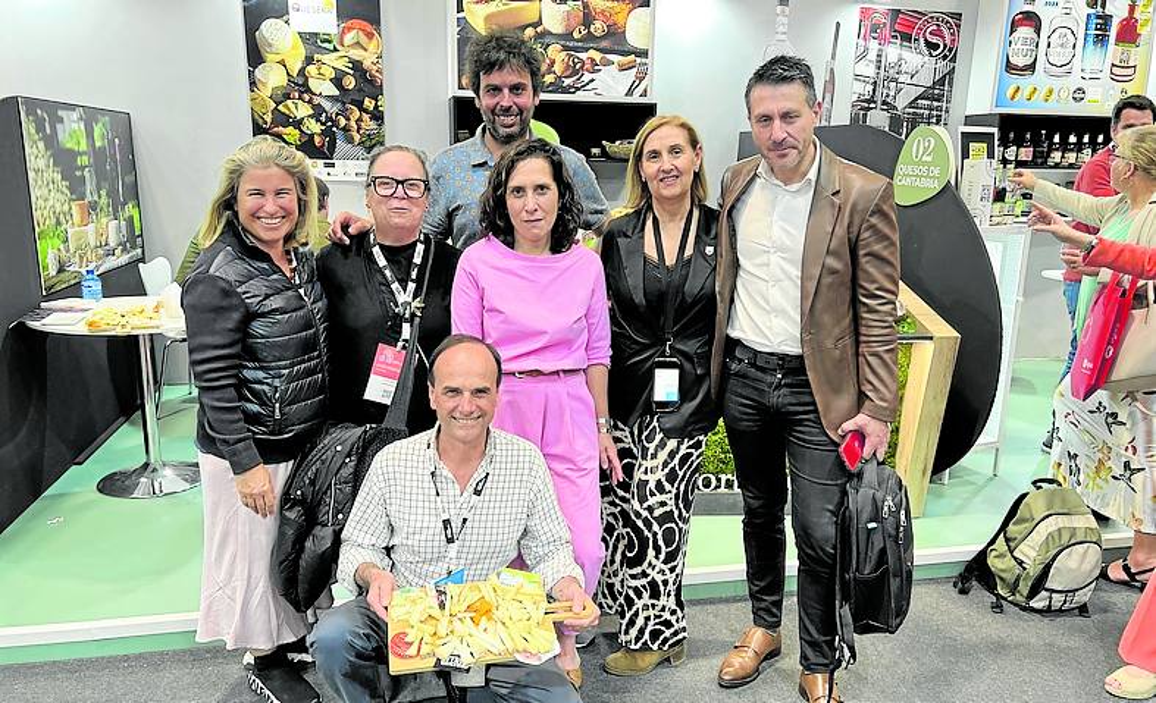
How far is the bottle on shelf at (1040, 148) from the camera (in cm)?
603.9
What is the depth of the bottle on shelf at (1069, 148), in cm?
603.9
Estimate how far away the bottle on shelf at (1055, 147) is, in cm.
602.3
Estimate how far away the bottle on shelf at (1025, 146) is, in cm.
596.5
